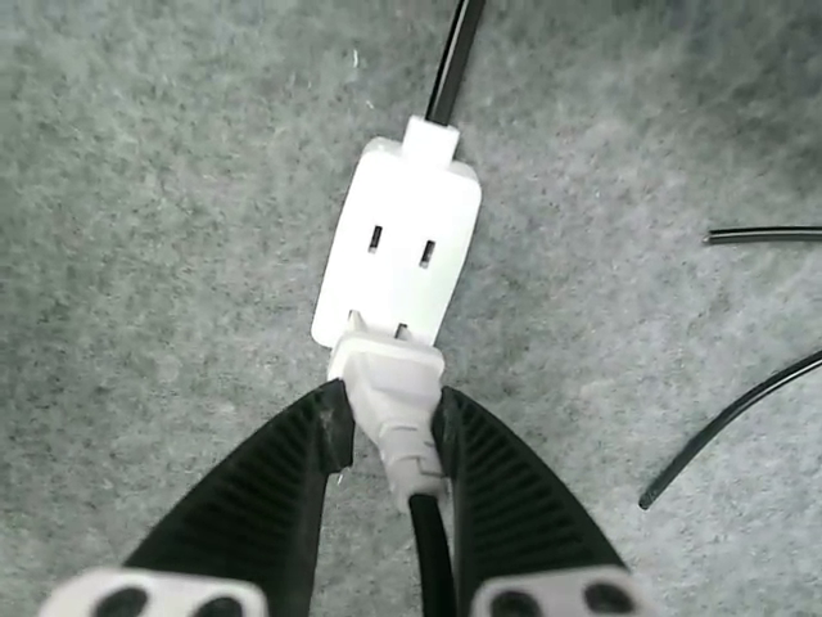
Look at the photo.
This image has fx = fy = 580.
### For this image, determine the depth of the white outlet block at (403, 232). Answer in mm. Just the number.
127

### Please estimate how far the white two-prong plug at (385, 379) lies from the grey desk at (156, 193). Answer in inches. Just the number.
2.6

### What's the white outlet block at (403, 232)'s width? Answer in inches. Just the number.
1.2

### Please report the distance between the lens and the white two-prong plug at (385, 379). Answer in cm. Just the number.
12.2

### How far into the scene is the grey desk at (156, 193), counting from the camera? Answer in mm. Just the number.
131

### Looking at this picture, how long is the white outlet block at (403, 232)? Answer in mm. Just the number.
47

